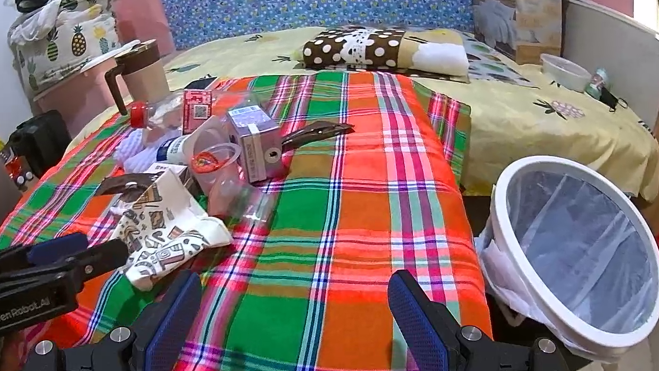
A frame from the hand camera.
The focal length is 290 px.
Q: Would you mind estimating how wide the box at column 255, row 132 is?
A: 3.6 centimeters
